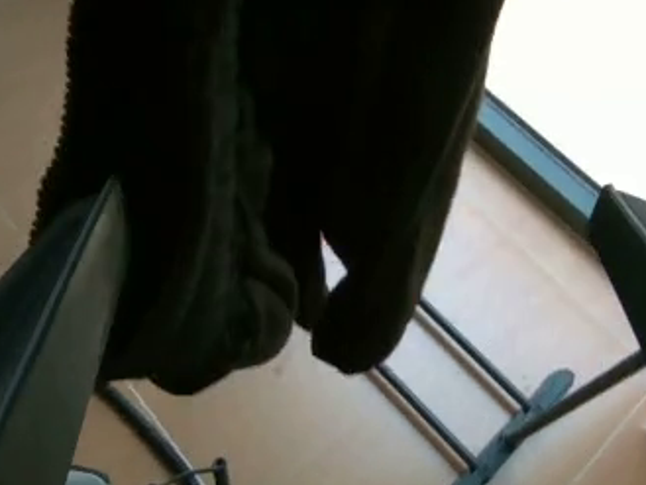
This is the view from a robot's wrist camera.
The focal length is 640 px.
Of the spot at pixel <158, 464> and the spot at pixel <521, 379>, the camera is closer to the spot at pixel <158, 464>.
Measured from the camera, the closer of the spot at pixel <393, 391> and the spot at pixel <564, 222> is the spot at pixel <393, 391>.
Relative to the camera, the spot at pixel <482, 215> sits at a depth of 4.6 feet.
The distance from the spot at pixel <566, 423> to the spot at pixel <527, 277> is 1.0 feet.
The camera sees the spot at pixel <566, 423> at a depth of 4.0 feet.
